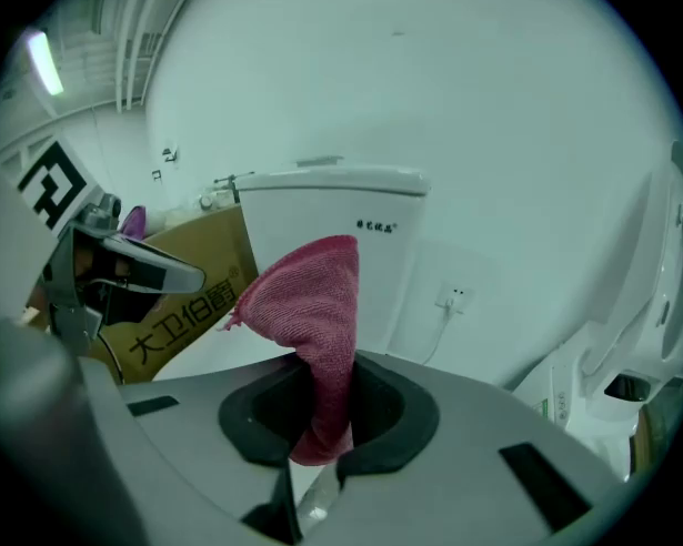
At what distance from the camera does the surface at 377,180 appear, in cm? 17.0
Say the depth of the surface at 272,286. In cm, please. 9.3
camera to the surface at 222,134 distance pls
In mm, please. 511
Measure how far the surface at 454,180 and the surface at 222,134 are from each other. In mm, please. 905
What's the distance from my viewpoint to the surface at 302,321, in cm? 8.7
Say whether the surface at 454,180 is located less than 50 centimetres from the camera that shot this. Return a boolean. true
